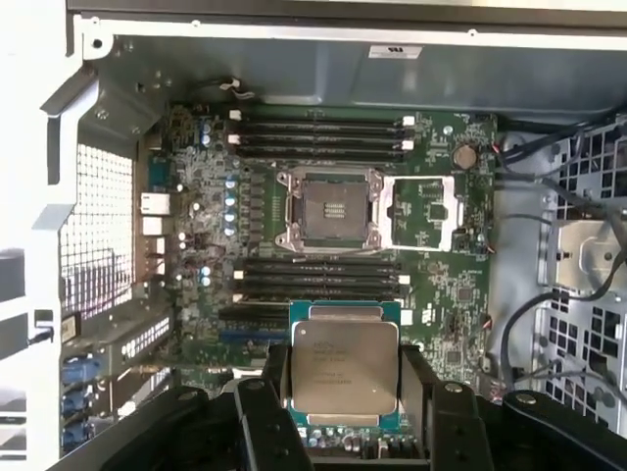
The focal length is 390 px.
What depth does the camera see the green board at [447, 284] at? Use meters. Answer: The camera is 0.354 m from the green board at [447, 284].
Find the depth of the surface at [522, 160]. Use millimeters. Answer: Roughly 365 mm.
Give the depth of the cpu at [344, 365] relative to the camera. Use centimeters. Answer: The depth is 15.5 cm.
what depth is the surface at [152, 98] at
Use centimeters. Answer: Looks like 27.4 cm.
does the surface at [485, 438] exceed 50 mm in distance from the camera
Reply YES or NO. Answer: YES
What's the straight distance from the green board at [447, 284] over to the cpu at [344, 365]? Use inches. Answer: It comes to 9.0 in.
